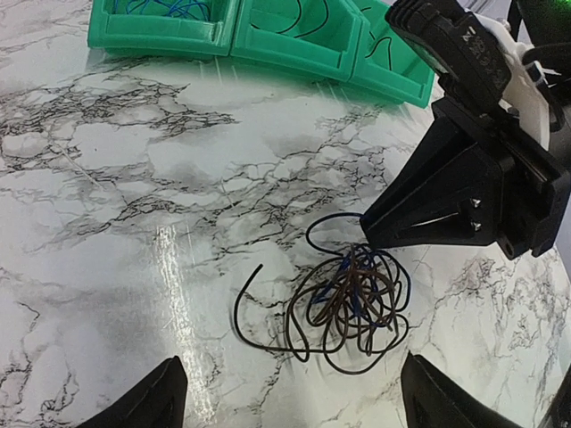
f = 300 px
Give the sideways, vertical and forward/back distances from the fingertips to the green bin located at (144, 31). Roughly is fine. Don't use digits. Twelve centimetres left / fourteen centimetres up / seventeen centimetres forward
